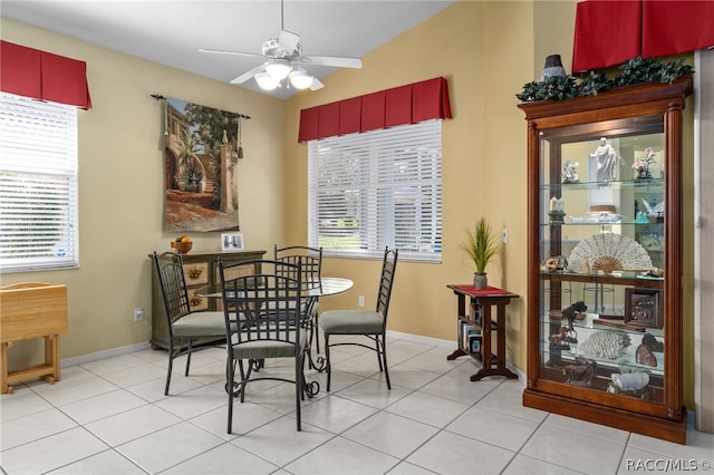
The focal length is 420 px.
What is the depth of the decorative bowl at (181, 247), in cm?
418.8
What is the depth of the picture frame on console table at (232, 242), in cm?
482.4
